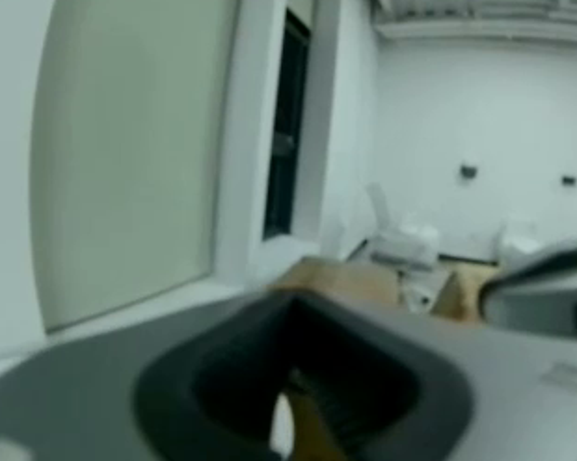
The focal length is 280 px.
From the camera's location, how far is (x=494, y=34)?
1.914 metres

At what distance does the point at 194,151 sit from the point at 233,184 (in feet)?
0.730

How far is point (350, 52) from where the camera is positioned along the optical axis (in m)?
1.845

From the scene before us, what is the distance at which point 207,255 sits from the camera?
129.9 centimetres

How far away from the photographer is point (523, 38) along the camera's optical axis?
1960 millimetres

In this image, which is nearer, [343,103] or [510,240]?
[343,103]

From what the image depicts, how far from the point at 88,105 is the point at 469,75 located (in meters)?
3.296

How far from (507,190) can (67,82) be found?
3.487 metres

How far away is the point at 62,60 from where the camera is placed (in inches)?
21.40

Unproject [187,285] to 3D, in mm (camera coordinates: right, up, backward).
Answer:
(-436, -250, -1224)

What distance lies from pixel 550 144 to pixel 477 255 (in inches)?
55.73

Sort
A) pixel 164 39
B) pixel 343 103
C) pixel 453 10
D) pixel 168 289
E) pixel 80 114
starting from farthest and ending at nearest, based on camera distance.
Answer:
pixel 453 10, pixel 343 103, pixel 168 289, pixel 164 39, pixel 80 114

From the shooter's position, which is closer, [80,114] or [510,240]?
[80,114]

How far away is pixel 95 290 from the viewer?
861 mm

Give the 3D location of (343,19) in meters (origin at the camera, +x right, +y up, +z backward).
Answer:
(0.405, 1.487, -1.606)

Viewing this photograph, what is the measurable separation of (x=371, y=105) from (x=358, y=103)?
542 millimetres

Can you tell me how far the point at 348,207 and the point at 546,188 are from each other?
84.21 inches

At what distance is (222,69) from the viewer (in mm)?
1045

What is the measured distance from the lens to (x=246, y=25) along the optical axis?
99.2cm

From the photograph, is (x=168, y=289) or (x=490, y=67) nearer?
(x=168, y=289)

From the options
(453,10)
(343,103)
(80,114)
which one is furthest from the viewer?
(453,10)

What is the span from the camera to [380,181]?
10.135 ft

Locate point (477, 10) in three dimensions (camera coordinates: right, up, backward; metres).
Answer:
(1.942, 2.067, -1.893)
